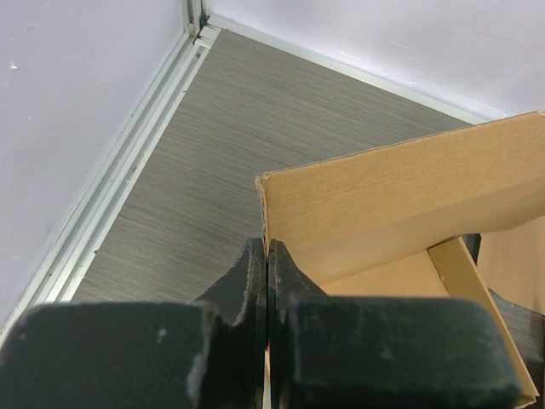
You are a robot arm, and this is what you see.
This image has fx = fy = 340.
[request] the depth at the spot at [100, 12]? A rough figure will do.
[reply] 356 millimetres
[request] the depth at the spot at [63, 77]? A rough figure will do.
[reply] 340 millimetres
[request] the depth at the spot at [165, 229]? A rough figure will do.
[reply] 410 millimetres
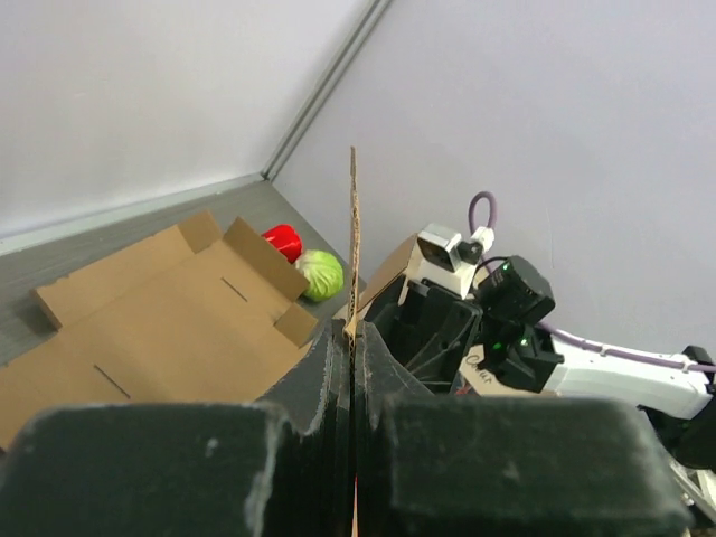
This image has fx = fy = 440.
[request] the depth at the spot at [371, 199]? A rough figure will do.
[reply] 980 millimetres
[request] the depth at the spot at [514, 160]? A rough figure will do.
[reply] 822 millimetres
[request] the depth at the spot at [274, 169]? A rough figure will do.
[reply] 1050 millimetres
